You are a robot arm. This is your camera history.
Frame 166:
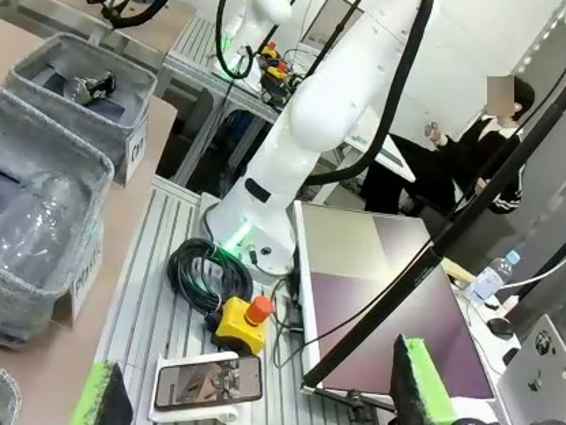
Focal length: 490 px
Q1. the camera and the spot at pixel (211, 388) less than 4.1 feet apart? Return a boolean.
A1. true

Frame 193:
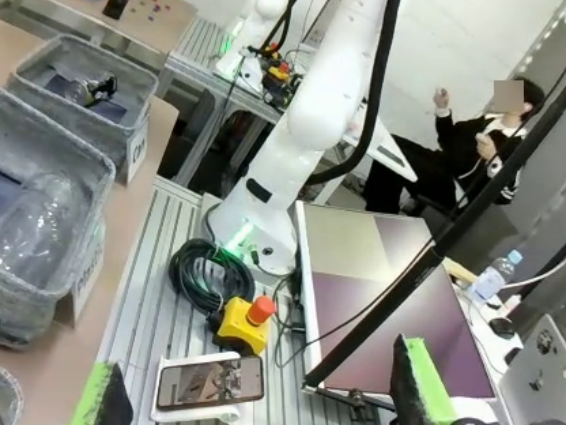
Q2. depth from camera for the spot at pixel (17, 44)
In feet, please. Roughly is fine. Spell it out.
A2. three feet

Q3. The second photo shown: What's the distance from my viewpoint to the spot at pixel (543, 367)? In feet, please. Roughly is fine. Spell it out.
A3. three feet

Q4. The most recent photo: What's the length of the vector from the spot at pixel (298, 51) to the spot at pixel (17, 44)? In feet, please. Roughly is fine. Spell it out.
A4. six feet

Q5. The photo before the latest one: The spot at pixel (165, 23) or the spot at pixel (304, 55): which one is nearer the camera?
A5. the spot at pixel (165, 23)

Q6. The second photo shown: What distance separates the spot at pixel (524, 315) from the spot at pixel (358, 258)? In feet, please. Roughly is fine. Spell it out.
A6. six feet

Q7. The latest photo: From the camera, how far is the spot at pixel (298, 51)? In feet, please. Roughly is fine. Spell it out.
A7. eight feet

